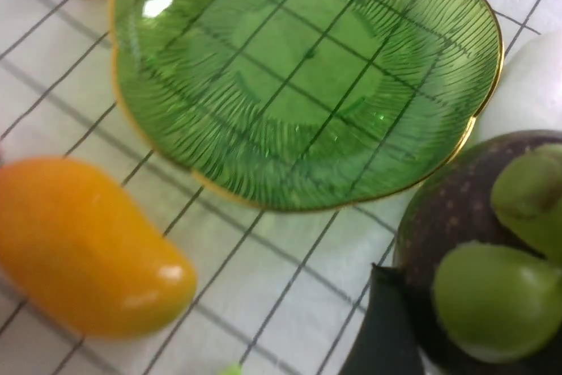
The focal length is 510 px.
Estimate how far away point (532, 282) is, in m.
0.083
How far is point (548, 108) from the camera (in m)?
0.331
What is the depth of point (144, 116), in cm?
32.4
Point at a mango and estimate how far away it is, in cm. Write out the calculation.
Location: (75, 244)
Edge pixels: (3, 165), (154, 331)
Apparent size = √((154 - 3)² + (331 - 165)²) = 224 px
Actual size ≈ 12.4 cm
Distance = focal length · actual size / apparent size = 510 · 12.4 / 224 = 28.2 cm
